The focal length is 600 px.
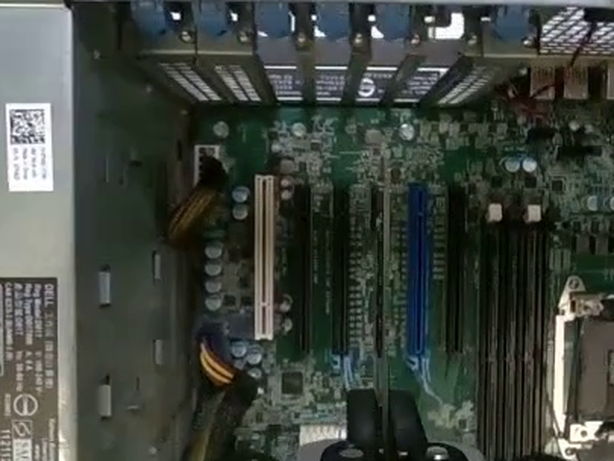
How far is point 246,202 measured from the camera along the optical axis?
1.050 ft

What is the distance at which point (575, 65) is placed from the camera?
0.300 m

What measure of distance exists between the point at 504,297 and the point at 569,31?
15.4 cm

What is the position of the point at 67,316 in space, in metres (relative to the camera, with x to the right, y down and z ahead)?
(-0.071, 0.025, 0.180)

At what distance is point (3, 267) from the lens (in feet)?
0.585

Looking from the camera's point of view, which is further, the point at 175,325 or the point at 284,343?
the point at 284,343

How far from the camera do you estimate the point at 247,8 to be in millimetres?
207

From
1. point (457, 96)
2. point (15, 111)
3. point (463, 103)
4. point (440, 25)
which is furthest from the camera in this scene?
point (463, 103)

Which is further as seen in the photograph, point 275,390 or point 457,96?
point 275,390

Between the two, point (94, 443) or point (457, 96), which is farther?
point (457, 96)

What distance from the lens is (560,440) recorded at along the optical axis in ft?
1.062

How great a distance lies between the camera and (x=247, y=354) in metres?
0.321

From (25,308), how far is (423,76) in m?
0.175

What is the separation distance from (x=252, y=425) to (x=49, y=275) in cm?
18.4

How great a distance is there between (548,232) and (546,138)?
51 mm

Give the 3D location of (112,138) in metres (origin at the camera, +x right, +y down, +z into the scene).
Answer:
(-0.067, -0.032, 0.210)

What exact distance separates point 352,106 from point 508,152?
3.50 inches

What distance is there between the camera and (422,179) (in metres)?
0.323

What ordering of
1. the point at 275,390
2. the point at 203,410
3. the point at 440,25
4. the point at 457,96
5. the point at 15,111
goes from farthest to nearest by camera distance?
the point at 275,390 → the point at 457,96 → the point at 203,410 → the point at 440,25 → the point at 15,111

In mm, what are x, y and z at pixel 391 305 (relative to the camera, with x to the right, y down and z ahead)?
(47, 41, 326)

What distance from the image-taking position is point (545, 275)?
318 millimetres

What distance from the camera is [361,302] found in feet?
1.071
